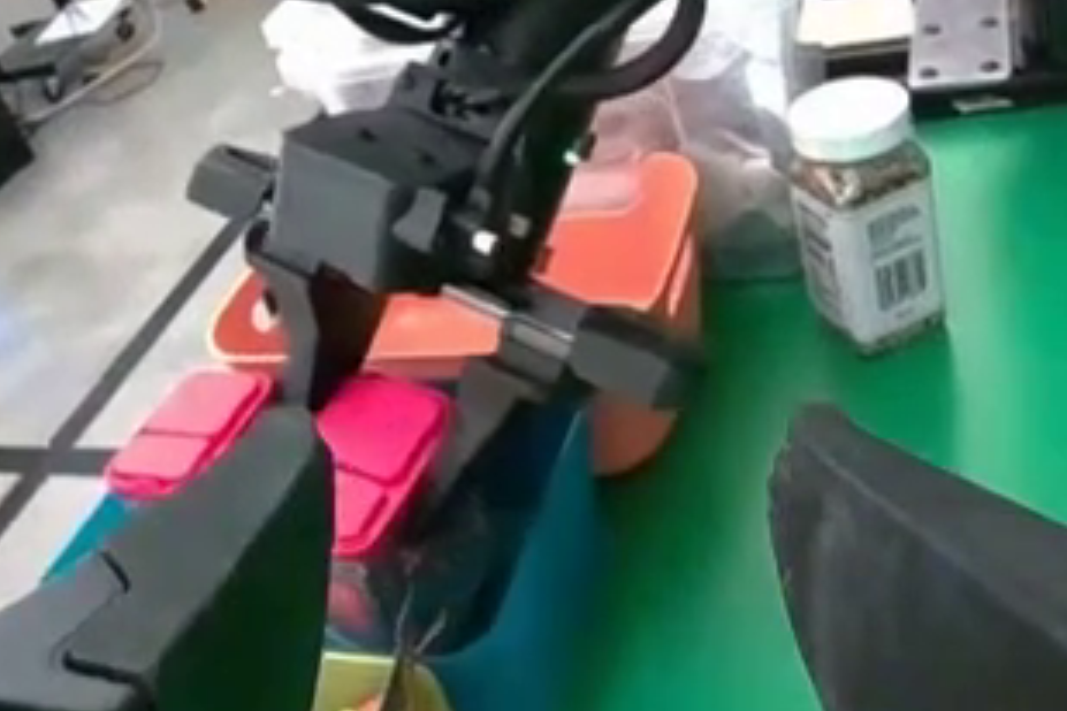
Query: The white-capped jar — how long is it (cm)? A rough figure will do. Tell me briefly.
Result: Looks like 11 cm.
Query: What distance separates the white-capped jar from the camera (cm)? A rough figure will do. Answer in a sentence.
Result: The white-capped jar sits about 44 cm away.
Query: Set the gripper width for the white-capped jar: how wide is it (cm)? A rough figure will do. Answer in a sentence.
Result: It's about 5 cm across.
